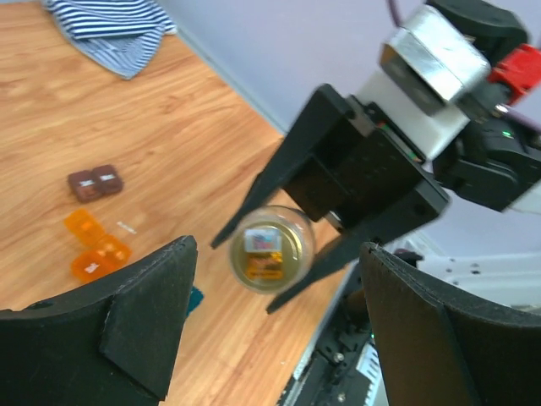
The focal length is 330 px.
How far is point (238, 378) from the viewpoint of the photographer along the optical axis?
1.326ft

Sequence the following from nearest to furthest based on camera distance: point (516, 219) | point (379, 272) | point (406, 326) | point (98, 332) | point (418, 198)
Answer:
point (98, 332) → point (406, 326) → point (379, 272) → point (418, 198) → point (516, 219)

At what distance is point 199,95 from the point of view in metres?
0.631

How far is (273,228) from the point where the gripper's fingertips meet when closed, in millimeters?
18

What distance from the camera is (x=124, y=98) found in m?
0.538

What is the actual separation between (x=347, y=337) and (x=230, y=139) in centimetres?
39.3

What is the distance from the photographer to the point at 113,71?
55.0 centimetres

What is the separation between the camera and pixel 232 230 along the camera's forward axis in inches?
8.42

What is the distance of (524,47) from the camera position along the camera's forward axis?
150 mm

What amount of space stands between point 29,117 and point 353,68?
21.54 inches

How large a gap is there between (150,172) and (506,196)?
17.33 inches

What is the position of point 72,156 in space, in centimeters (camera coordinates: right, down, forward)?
(-27.7, -6.8, 44.4)

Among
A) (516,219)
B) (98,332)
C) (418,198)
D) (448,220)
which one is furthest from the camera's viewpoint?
(448,220)

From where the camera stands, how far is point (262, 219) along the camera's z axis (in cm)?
17.0

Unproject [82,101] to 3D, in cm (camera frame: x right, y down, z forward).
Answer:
(-29.3, -15.8, 49.5)

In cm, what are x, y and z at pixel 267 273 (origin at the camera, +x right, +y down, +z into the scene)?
(-0.4, 3.4, 16.6)

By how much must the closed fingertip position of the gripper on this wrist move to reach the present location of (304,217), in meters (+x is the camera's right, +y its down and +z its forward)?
(0.018, -0.011, 0.050)

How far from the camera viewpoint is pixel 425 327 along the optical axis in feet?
0.265

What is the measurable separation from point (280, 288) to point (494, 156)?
0.196m

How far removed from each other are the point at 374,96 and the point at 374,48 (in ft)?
1.590

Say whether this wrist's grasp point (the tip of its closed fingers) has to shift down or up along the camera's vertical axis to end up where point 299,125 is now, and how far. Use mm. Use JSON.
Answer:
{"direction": "up", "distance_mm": 66}

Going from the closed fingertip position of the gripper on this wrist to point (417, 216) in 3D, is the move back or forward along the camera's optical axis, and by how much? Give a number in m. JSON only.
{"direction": "forward", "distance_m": 0.035}

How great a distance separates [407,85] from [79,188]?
1.288 feet

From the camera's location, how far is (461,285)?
39.5cm

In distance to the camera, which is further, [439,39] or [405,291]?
[439,39]

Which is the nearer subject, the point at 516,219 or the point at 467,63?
the point at 467,63

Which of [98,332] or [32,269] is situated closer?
[98,332]
